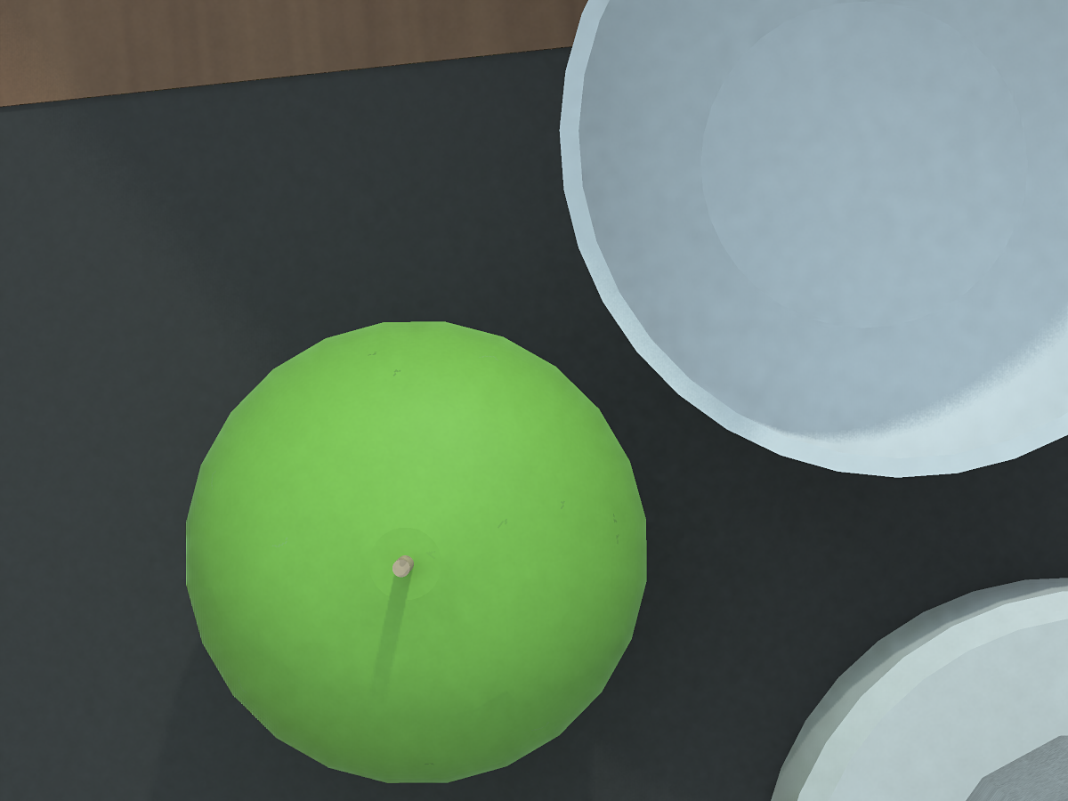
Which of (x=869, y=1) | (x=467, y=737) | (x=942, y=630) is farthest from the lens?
(x=869, y=1)

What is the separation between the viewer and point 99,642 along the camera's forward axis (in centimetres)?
39.3

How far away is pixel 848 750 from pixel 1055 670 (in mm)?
36

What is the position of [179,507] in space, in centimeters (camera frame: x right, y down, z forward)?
(-6.3, 1.9, 39.4)

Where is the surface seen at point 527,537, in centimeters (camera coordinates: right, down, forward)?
(-0.1, 2.0, 32.9)

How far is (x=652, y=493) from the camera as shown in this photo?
15.50 inches

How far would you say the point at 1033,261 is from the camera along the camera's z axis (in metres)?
0.384

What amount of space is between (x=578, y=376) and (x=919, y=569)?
6.9 centimetres

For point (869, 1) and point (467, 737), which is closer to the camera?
point (467, 737)

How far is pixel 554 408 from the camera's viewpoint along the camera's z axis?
13.42 inches

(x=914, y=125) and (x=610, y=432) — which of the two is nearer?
(x=610, y=432)

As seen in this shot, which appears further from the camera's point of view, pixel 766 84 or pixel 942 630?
pixel 766 84

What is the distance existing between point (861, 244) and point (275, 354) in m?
0.105

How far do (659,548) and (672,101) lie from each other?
0.258 feet

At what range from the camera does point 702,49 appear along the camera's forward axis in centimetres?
38.4

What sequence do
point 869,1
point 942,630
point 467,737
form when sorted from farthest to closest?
point 869,1 > point 942,630 > point 467,737

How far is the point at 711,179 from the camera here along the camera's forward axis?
0.389 meters

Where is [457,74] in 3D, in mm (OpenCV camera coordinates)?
(-14, -58, 394)

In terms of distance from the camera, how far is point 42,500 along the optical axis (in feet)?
1.292

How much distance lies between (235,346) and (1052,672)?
0.151m

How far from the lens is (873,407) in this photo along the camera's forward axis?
0.373 meters

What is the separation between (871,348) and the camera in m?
0.385

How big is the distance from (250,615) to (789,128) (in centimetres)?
13.1
